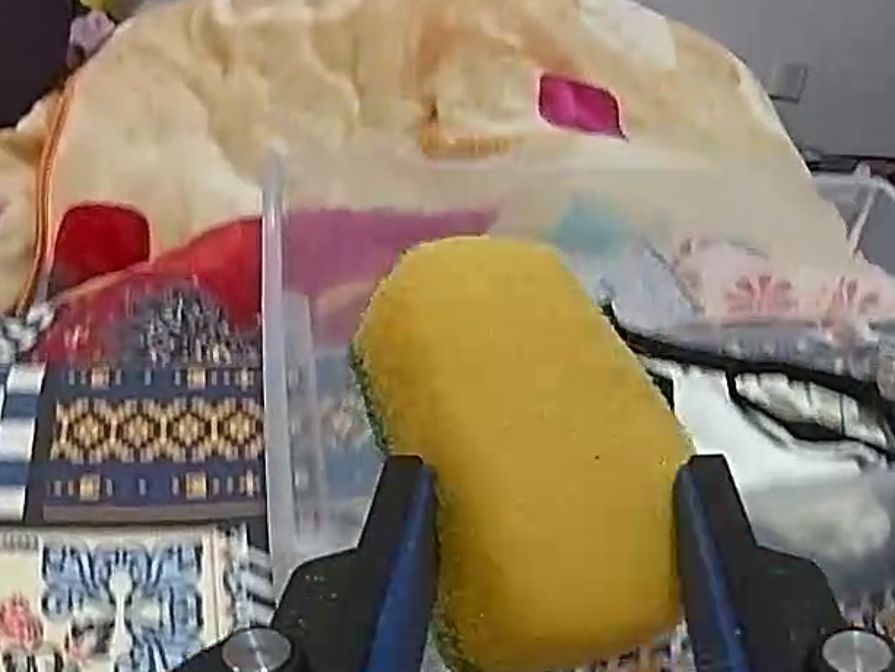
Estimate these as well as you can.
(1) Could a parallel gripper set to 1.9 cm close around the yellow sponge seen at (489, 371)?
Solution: no
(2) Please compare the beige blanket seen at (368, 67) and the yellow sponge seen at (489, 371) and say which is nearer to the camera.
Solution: the yellow sponge
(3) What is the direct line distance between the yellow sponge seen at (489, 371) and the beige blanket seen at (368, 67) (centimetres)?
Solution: around 72 cm
